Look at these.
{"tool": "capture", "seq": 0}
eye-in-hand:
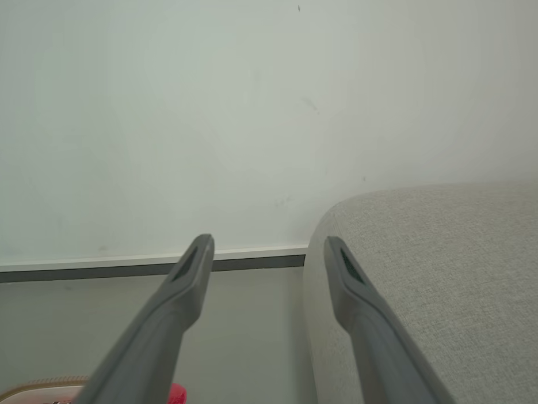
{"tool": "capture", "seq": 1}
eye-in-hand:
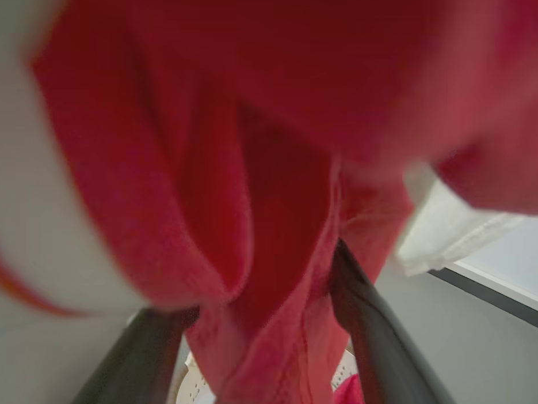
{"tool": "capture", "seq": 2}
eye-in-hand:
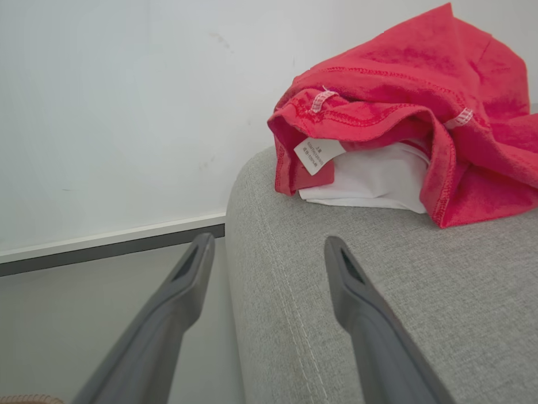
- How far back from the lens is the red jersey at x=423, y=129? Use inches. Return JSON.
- {"value_in": 6.2}
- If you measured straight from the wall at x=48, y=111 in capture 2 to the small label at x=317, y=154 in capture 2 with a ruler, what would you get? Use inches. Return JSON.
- {"value_in": 20.4}
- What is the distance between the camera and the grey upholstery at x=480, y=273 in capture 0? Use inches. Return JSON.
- {"value_in": 9.6}
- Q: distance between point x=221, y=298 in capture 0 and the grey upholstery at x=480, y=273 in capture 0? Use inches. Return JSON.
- {"value_in": 23.1}
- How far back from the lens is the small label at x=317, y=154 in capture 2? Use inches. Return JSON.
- {"value_in": 7.8}
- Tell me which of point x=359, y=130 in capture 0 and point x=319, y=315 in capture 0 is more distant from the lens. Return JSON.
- {"value": "point x=359, y=130 in capture 0"}
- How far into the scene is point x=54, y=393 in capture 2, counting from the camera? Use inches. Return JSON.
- {"value_in": 16.6}
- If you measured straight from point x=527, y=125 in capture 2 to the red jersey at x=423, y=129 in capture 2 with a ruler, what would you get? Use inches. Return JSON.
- {"value_in": 2.9}
